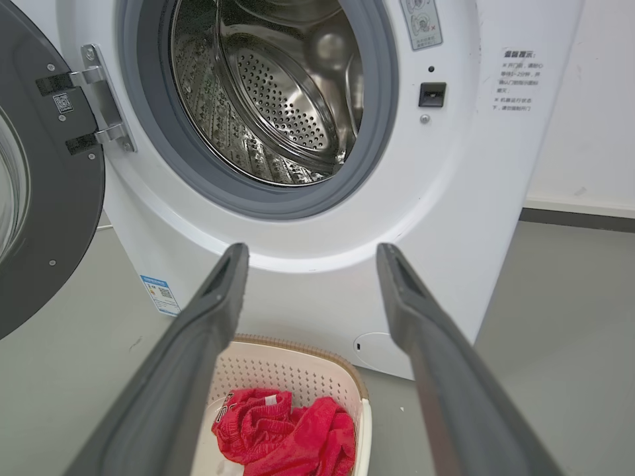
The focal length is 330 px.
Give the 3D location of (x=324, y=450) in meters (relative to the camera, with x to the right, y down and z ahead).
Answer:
(0.009, 0.289, 0.443)

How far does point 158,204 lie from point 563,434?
0.73 metres

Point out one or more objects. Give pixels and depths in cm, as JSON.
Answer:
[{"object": "hinge", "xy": [100, 106], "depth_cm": 42.2}, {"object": "drum", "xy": [276, 100], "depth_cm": 74.1}]

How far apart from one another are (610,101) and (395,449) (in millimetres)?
856

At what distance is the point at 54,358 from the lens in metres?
0.68

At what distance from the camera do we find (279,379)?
1.743 ft

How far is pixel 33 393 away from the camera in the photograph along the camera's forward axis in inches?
24.02

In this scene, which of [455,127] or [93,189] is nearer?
[455,127]

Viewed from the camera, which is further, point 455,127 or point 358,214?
point 358,214

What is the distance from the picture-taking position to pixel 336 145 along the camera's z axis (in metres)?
0.78

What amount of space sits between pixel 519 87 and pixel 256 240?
36.8 cm

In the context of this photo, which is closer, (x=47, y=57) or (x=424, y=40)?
(x=424, y=40)

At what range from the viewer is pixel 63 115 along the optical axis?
1.258 ft

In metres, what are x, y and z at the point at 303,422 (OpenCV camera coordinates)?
(-0.020, 0.255, 0.452)

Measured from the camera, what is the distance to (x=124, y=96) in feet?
1.38

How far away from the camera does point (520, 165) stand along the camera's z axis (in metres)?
0.30

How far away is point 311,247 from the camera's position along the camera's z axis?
18.39 inches

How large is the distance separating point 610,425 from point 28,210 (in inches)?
35.01
